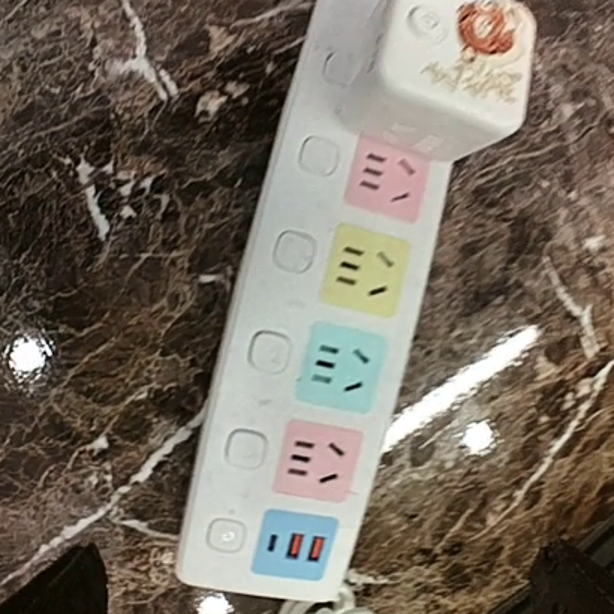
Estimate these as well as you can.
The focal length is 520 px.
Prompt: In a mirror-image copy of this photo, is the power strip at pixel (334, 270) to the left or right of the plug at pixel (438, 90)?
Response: right

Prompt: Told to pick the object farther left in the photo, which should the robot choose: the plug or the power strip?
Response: the power strip

